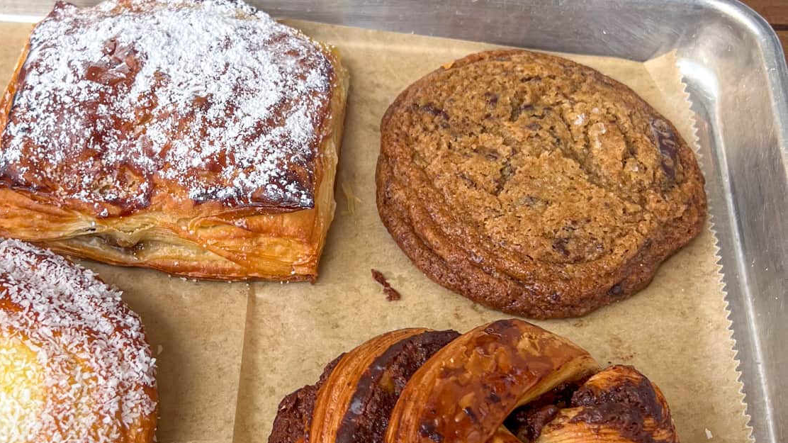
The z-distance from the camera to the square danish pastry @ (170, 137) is 47.3cm.
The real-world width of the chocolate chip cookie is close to 10.8cm.
